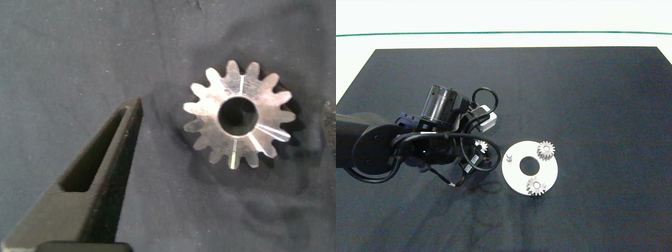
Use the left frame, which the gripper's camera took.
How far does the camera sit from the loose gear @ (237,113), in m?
0.122 meters, roughly.
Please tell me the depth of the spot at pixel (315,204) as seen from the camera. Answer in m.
About 0.133 meters.
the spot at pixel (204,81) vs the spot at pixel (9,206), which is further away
The spot at pixel (9,206) is the farther one.
